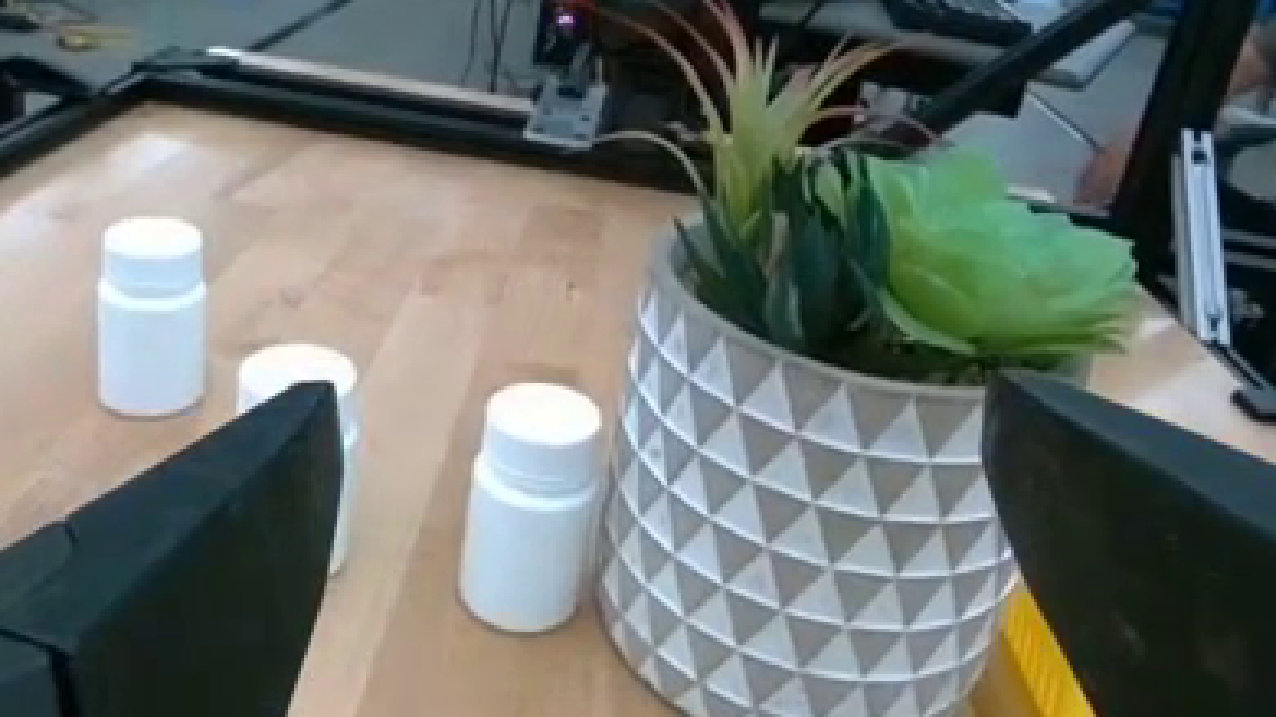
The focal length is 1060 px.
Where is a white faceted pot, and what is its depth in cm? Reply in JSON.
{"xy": [806, 561], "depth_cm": 27.9}
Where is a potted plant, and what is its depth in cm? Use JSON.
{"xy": [865, 279], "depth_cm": 26.7}
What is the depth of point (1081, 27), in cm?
72.3
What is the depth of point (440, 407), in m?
0.453
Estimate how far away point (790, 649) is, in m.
0.289
